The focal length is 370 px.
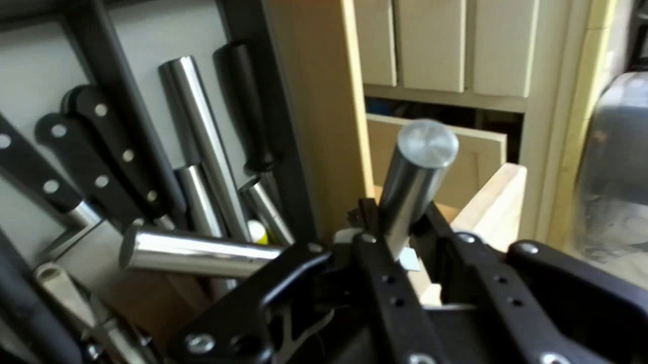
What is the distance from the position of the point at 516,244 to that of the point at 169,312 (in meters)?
0.272

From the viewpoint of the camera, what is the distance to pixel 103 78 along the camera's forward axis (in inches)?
9.26

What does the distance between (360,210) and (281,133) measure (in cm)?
19.4

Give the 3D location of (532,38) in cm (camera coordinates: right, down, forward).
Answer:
(36.9, -26.0, 66.4)

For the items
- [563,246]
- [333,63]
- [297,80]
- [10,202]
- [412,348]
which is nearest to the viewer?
[412,348]

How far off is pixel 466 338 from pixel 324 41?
25.2 centimetres

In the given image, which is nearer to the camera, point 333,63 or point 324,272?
point 324,272

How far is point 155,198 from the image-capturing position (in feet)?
0.891

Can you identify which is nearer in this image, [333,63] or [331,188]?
[333,63]

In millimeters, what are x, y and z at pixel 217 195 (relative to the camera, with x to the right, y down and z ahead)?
(-88, 10, 302)

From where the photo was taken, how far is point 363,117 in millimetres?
315

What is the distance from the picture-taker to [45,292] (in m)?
0.227

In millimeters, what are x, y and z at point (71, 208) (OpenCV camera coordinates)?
(-158, 15, 231)

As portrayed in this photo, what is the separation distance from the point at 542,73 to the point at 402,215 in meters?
0.674

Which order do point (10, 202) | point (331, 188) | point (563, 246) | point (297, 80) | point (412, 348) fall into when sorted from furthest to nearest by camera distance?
1. point (563, 246)
2. point (331, 188)
3. point (297, 80)
4. point (10, 202)
5. point (412, 348)

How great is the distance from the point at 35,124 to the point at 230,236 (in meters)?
0.157

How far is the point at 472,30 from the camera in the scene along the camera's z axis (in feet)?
2.378

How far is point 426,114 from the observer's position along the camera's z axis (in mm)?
948

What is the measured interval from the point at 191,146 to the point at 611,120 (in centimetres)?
69.2

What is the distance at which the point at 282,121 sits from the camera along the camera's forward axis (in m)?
0.326

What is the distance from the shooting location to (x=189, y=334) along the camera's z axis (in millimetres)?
84

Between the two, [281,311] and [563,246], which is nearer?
[281,311]

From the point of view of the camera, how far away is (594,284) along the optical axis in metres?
0.101
